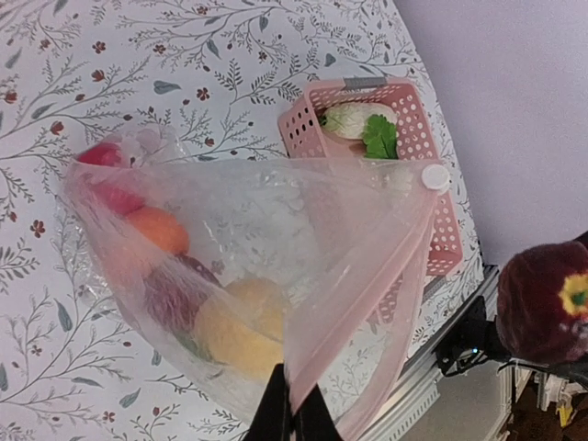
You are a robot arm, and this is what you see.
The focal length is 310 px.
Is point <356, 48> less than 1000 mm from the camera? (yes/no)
Yes
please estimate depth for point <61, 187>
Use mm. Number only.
255
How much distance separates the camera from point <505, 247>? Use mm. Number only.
618
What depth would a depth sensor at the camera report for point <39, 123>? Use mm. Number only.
245
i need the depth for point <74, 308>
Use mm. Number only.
251
